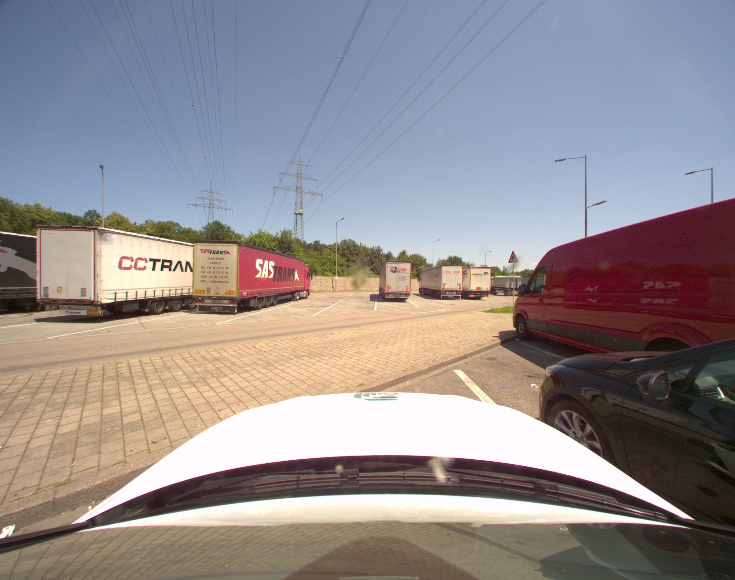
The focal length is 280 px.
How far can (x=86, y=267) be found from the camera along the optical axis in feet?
37.4

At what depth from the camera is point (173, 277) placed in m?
15.6

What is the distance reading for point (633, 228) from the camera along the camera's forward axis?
438 centimetres

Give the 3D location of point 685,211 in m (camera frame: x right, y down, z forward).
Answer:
(4.09, -1.00, 3.59)

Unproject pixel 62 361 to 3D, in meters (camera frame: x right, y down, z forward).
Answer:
(-6.45, 1.50, 5.73)

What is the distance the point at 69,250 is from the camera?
11.4m

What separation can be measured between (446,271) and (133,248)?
27.4 metres

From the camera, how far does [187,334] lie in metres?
9.29

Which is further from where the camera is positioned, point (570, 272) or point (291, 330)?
point (291, 330)

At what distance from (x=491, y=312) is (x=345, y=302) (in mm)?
13523

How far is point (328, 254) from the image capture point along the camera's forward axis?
53657mm

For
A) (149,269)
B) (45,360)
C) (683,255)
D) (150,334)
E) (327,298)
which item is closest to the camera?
(683,255)

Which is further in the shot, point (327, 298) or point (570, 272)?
point (327, 298)

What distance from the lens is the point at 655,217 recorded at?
13.3ft

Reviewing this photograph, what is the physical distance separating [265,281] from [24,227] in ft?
335

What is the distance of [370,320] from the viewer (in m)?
12.7

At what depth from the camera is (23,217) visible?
72774 mm

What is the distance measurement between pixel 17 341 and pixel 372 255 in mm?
53304

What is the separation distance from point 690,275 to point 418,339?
506 centimetres

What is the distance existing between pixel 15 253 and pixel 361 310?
18009mm

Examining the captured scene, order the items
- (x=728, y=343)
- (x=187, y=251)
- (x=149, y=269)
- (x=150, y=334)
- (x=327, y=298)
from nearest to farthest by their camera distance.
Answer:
1. (x=728, y=343)
2. (x=150, y=334)
3. (x=149, y=269)
4. (x=187, y=251)
5. (x=327, y=298)

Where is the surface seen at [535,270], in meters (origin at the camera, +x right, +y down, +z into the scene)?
(4.40, -0.48, 7.44)

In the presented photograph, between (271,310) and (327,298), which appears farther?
(327,298)
